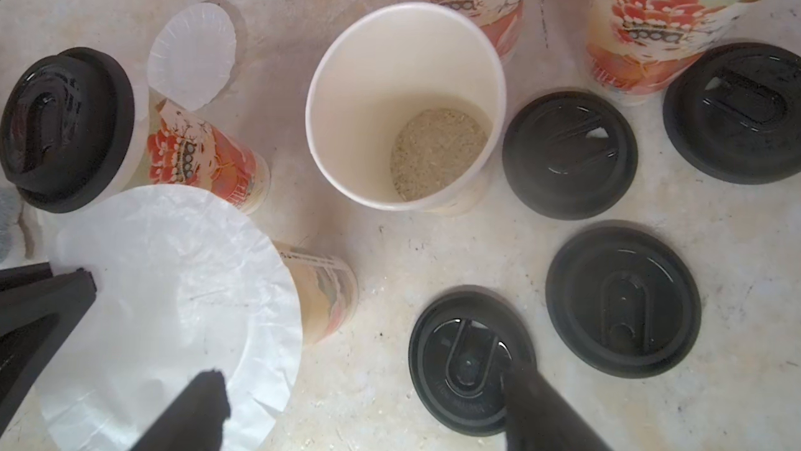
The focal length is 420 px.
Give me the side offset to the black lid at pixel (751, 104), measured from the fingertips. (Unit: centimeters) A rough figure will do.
Should be 25cm to the right.
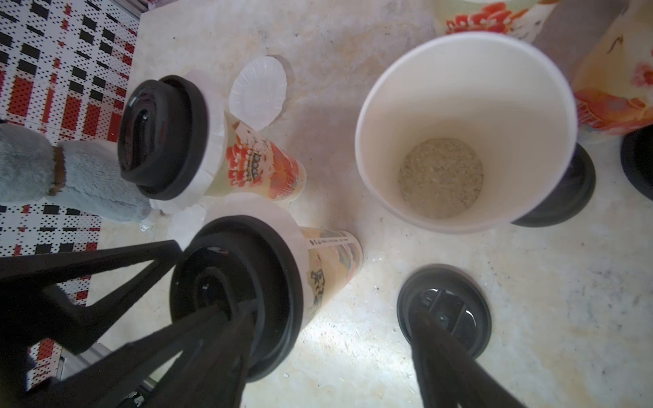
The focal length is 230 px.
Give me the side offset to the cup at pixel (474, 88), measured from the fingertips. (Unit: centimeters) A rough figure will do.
Should be 8cm to the right.
